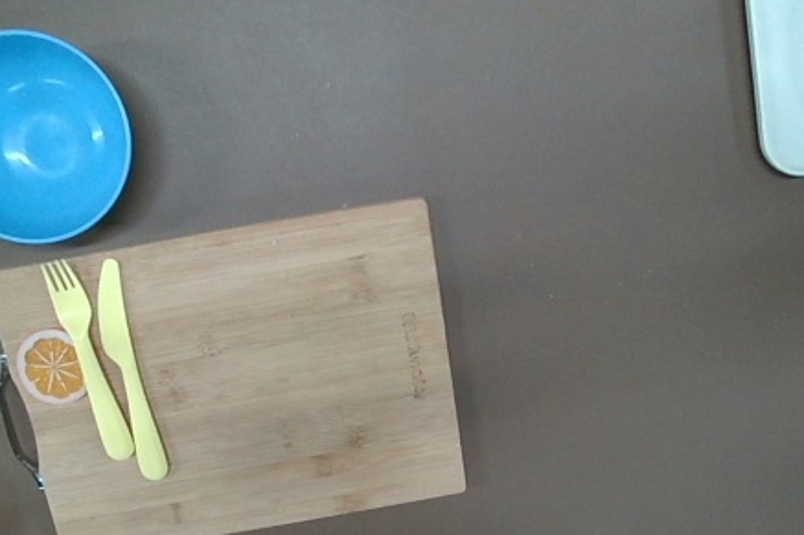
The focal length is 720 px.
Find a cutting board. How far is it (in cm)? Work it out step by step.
Position in the image: (240, 374)
Edges: (27, 415), (446, 345)
Size in pixels = sqrt((446 - 27)^2 + (415 - 345)^2) = 425 px
Physical size ≈ 32.4 cm
Distance = focal length * physical size / size in pixels = 720 * 32.4 / 425 = 54.9 cm
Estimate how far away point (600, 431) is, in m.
0.583
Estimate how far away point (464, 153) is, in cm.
52.9
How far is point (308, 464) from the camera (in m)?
0.563
